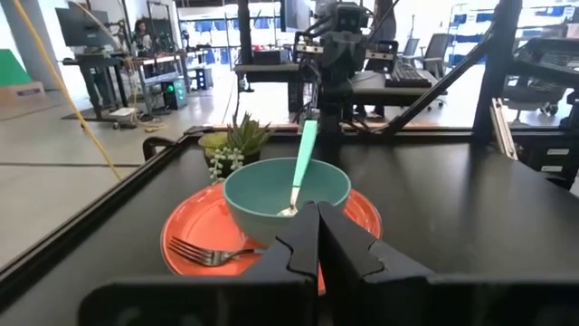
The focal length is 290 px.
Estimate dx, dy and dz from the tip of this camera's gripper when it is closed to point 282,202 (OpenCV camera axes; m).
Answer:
(-0.023, 0.032, 0.300)

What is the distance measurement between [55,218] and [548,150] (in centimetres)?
253.9

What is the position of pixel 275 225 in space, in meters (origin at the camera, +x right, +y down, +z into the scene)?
(-0.016, 0.057, 0.283)

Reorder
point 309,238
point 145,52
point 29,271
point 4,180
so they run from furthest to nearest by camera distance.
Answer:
point 145,52 > point 4,180 > point 29,271 > point 309,238

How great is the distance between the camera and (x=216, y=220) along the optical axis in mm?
396

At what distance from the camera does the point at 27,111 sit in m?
4.470

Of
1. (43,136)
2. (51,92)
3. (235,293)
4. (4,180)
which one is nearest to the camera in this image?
(235,293)

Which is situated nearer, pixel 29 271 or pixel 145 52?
pixel 29 271

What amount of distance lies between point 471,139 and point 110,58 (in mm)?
4240

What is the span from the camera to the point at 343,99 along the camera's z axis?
2.253ft

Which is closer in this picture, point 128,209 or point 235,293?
point 235,293

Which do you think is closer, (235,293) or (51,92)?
(235,293)

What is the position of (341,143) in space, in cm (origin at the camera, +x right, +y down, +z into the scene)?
(11.9, -5.3, 70.6)

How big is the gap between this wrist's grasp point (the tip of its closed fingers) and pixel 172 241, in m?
0.273

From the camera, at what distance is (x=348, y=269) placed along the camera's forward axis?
0.066 metres

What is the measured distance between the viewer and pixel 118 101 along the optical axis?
4129 mm

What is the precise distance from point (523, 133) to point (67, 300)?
903 mm

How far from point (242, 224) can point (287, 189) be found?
0.124 m

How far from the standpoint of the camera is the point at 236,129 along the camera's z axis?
49.3 cm

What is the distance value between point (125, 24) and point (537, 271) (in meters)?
4.569

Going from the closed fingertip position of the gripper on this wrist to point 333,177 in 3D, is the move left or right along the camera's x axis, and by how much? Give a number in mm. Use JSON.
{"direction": "right", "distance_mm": 44}

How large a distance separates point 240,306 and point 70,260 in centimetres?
42.9

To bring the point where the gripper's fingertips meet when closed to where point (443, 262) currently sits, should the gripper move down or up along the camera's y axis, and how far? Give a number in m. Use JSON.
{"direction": "down", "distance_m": 0.092}

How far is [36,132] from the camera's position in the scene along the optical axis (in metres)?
3.709

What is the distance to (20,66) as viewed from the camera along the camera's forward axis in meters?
4.343

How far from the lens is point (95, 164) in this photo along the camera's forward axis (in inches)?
106.92

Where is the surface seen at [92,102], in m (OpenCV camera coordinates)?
(-2.563, -0.809, 3.735)
